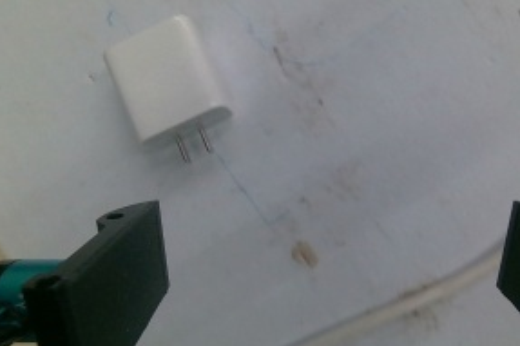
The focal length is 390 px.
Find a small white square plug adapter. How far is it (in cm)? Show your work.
Pixel: (167, 78)
Edges: (143, 33), (190, 133)
Apparent size = sqrt((190 - 143)**2 + (133 - 33)**2) = 110 px
Physical size ~ 5.0 cm
Distance from the camera = focal length * physical size / apparent size = 390 * 5.0 / 110 = 17.7 cm
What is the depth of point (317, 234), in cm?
20.7
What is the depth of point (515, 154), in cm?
19.9
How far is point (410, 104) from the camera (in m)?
0.202
